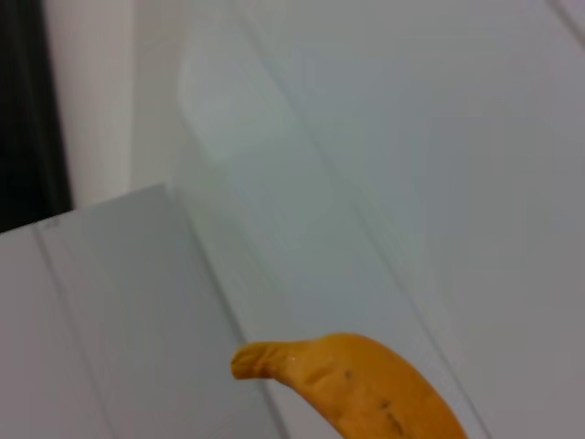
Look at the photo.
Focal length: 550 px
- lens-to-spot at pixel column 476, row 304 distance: 58.4 cm
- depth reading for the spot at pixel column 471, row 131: 51.1 cm
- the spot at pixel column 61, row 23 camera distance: 189.7 cm
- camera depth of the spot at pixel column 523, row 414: 58.0 cm
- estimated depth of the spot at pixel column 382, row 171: 64.1 cm
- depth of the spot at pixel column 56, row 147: 277.3 cm
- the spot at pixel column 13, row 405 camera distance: 124.3 cm
